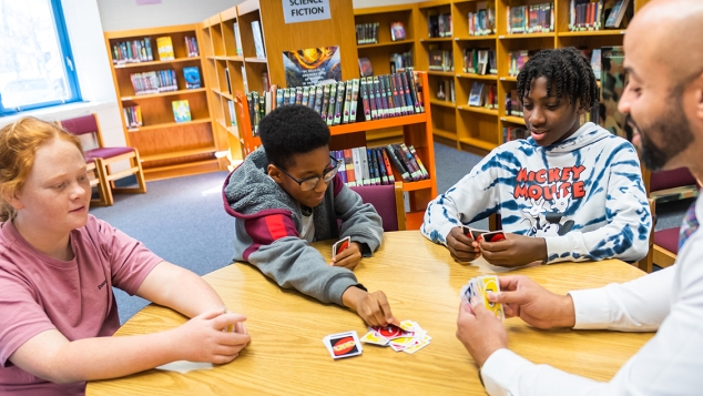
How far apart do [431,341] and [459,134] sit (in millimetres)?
7056

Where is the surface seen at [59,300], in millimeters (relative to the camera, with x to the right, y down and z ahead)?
(-747, 262, 1500)

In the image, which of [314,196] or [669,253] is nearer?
[314,196]

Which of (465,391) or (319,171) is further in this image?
(319,171)

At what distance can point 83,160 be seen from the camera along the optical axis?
61.7 inches

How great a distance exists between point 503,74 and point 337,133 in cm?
381

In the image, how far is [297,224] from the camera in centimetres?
195

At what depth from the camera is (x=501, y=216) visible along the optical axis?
85.7 inches

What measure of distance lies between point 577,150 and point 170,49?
6.83 m

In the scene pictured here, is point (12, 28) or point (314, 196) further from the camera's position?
point (12, 28)

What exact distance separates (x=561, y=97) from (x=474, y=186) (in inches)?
17.9

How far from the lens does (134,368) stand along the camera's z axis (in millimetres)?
1289

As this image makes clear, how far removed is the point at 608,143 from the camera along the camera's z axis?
1.93 meters

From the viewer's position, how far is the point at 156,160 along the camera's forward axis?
26.5 ft

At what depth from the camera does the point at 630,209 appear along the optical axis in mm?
1743

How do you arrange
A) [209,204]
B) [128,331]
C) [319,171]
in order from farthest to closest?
[209,204] → [319,171] → [128,331]

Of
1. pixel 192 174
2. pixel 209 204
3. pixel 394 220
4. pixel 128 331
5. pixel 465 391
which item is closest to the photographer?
pixel 465 391

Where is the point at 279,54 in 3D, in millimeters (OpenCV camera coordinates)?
(-488, -982, 3985)

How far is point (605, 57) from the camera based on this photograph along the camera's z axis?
444 cm

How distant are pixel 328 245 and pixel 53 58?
6765 mm

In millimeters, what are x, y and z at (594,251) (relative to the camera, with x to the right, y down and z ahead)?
(735, 160, 1687)

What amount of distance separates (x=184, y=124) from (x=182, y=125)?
0.14m

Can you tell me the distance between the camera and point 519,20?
259 inches
